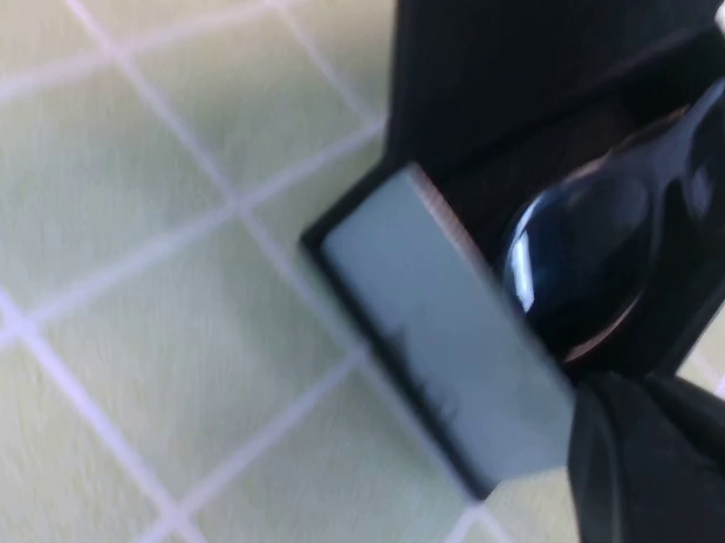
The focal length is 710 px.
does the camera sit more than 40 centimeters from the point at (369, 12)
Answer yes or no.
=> no
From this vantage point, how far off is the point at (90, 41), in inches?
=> The depth is 5.4 inches.
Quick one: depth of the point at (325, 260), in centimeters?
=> 14.8 centimeters, roughly.
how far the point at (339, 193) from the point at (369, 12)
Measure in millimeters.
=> About 63 millimeters apart.
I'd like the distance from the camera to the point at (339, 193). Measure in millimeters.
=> Somewhere near 160 millimeters.
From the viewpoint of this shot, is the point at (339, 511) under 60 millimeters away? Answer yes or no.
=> no
